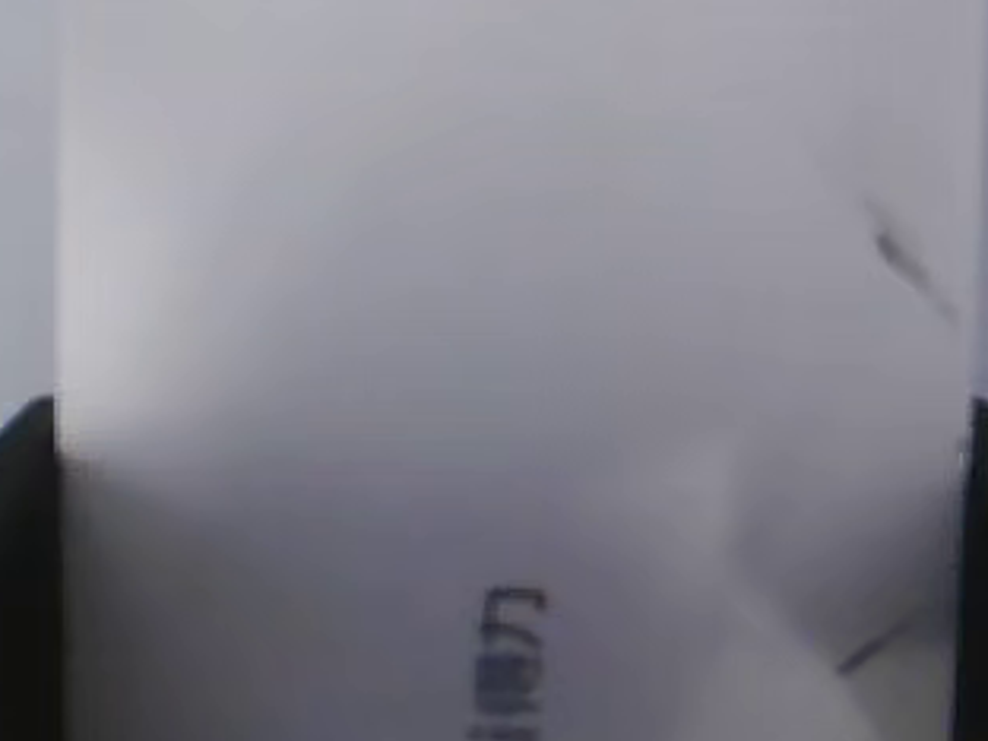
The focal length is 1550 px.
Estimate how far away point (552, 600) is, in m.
0.105
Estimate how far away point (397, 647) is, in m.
0.105
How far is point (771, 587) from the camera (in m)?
0.105
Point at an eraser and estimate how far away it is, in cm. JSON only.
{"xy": [514, 254], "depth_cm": 10.3}
